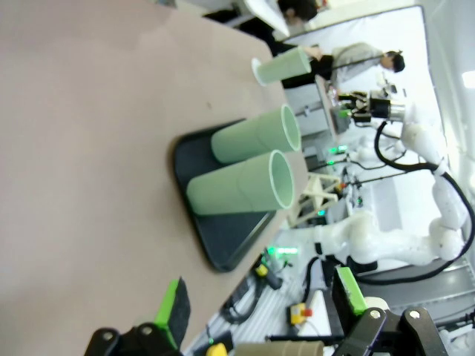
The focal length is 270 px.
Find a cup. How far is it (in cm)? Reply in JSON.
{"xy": [254, 185], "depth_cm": 36.9}
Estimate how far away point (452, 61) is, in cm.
256.5
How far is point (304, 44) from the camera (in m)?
2.62
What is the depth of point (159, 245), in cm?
37.3
